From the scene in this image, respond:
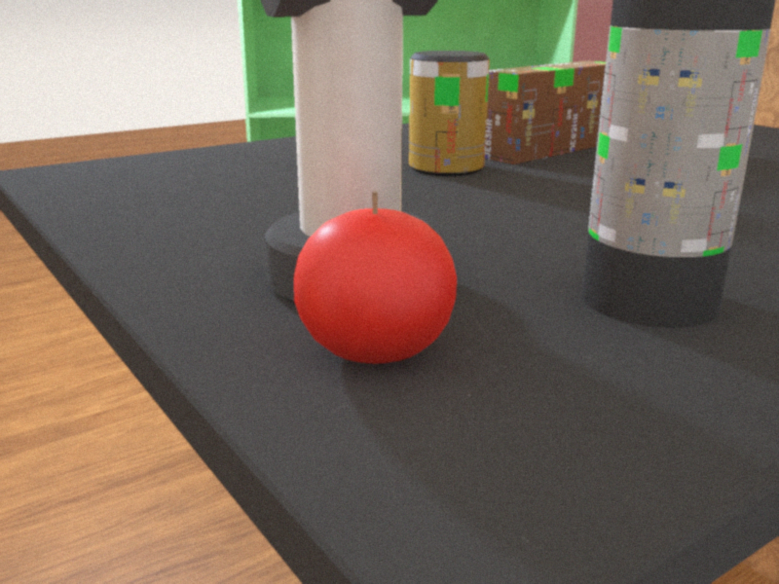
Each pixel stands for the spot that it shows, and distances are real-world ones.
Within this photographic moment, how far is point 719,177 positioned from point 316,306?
20.9 centimetres

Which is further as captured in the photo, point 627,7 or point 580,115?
point 580,115

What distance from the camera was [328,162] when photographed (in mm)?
412

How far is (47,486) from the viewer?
4.626 ft

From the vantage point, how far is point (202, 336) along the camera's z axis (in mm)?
394

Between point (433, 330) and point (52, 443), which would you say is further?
point (52, 443)

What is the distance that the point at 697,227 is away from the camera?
38.4 centimetres

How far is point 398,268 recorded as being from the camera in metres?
0.328

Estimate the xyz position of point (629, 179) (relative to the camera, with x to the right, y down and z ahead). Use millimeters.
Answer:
(122, -57, 387)

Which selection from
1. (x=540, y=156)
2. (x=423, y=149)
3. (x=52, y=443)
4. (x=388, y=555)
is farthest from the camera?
(x=52, y=443)

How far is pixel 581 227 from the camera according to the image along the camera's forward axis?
57.4 centimetres

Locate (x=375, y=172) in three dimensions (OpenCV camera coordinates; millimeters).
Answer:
(-8, -65, 417)

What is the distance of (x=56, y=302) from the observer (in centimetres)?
222.6

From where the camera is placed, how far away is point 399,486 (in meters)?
0.276

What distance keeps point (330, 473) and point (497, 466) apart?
0.206 ft

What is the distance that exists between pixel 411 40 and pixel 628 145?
187.4cm

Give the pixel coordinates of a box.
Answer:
(542,110)

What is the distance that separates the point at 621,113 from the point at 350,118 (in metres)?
0.139
